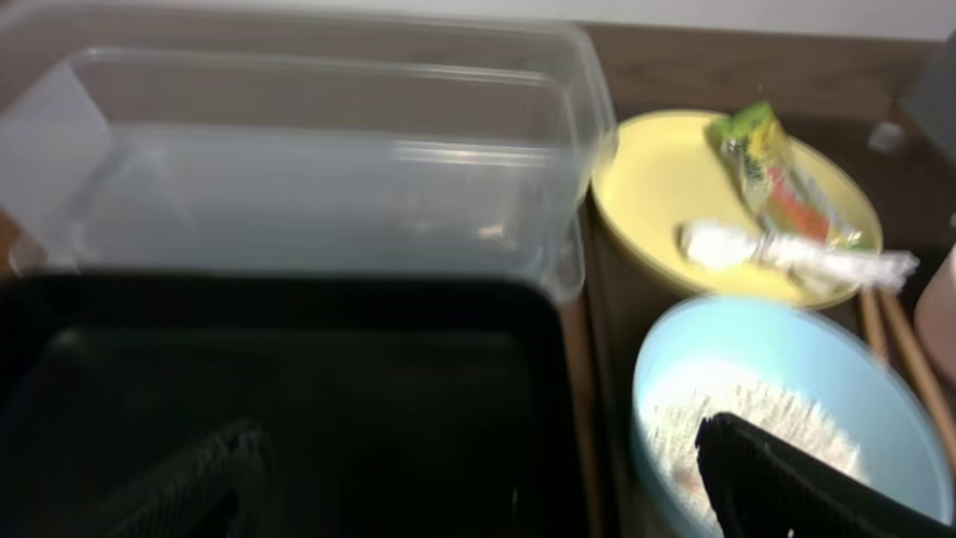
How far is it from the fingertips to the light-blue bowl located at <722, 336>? Approximately 0.194 m
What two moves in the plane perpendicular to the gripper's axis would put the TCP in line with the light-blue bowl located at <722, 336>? Right: 0.123 m, then down: 0.066 m
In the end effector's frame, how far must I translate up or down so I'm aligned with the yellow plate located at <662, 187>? Down: 0.028 m
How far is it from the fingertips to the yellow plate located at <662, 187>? Approximately 0.298 m
